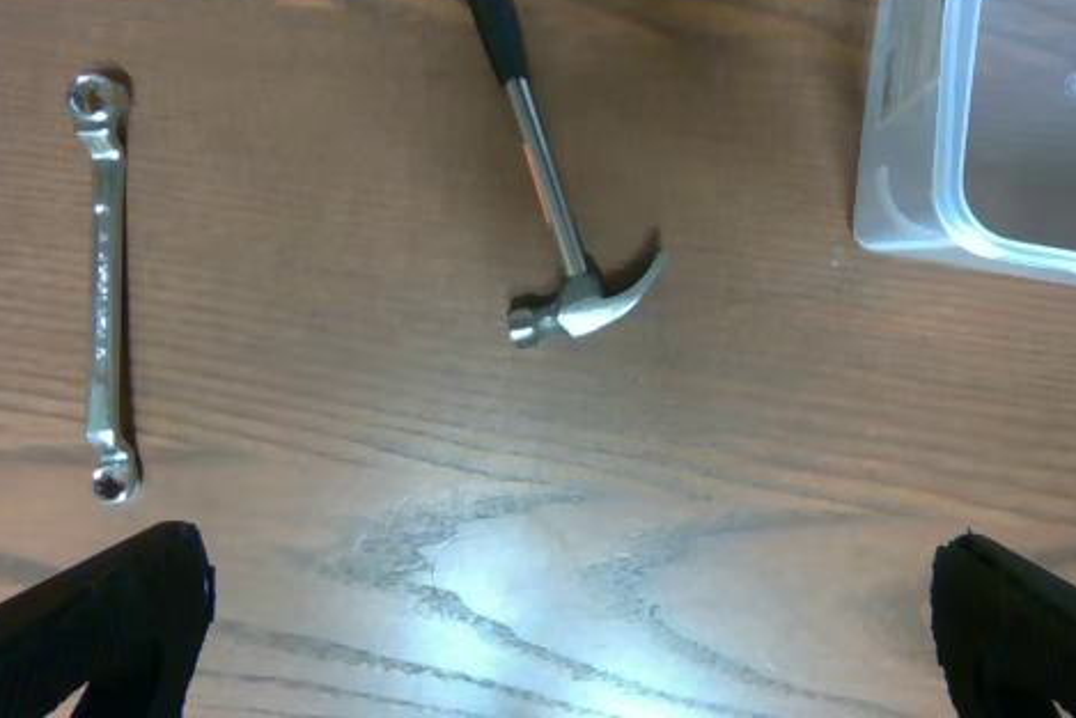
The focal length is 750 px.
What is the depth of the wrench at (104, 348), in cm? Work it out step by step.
True size ≈ 16.8 cm
Edges: (98, 74), (108, 503)
Size in pixels = sqrt((108 - 98)^2 + (503 - 74)^2) = 429 px
Distance from the camera = focal length * true size / size in pixels = 750 * 16.8 / 429 = 29.4 cm
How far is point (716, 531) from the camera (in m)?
0.294
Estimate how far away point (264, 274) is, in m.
0.295
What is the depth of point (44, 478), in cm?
29.1
